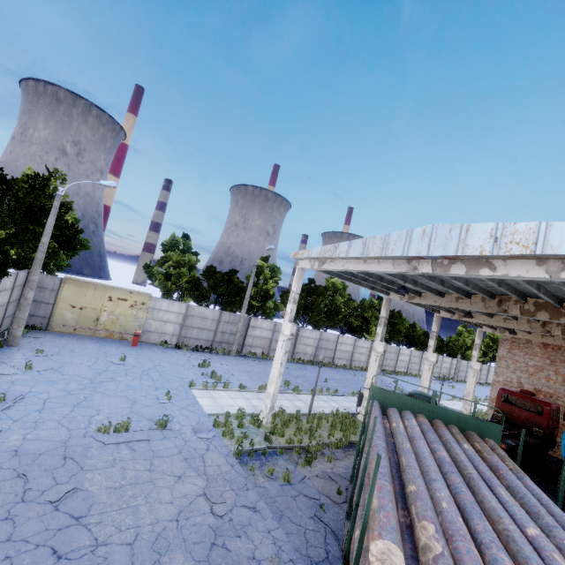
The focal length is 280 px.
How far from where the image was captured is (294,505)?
8.34 m

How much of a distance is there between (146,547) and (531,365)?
27099mm

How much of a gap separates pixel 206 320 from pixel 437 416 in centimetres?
2048

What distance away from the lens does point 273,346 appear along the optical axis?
95.0 feet

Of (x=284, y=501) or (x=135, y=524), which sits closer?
(x=135, y=524)

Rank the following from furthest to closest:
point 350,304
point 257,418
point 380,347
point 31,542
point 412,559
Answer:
point 350,304, point 380,347, point 257,418, point 31,542, point 412,559

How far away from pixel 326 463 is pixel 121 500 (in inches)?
285

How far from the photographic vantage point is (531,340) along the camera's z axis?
2209 cm

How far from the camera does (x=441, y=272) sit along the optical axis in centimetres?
803

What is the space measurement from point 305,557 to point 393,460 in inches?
148

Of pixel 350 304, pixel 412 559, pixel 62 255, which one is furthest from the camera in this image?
pixel 350 304

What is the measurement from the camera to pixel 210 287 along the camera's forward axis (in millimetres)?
27688

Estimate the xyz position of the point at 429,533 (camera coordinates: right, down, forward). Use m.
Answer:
(1.65, 2.81, 3.17)

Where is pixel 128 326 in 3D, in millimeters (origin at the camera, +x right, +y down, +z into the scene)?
(-11937, 3386, 21891)

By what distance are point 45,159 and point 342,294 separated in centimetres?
7967

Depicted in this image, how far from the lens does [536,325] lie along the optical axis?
16109mm

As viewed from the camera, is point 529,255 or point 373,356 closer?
point 529,255

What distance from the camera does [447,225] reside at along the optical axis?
308 inches

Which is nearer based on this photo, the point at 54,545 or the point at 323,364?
the point at 54,545

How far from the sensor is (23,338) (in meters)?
16.7

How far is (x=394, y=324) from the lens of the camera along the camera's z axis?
1797 inches

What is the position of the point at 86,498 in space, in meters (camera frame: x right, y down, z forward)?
(-4.72, 5.21, 6.81)

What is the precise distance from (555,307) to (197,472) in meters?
14.5
